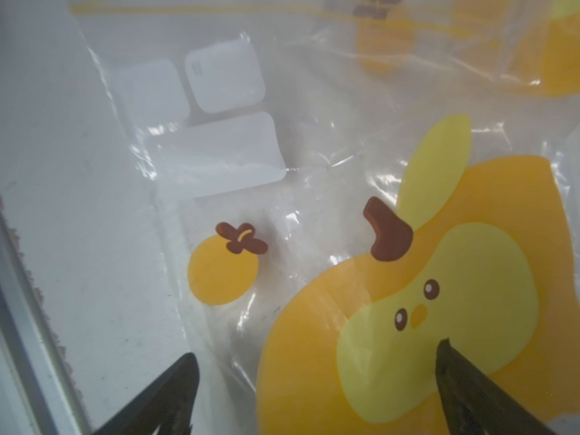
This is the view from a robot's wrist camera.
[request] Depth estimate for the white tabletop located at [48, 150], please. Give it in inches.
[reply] From the lens, the white tabletop located at [48, 150] is about 5.2 in away.
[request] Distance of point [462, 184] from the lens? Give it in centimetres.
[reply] Seen from the camera, point [462, 184] lies at a depth of 11.5 cm.
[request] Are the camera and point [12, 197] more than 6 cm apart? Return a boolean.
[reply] True
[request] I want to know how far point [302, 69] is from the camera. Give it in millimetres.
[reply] The distance between the lens and point [302, 69] is 118 mm.
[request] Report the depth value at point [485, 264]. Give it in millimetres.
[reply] Along the camera's viewing axis, point [485, 264] is 114 mm out.
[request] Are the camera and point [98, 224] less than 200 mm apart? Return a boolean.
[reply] True
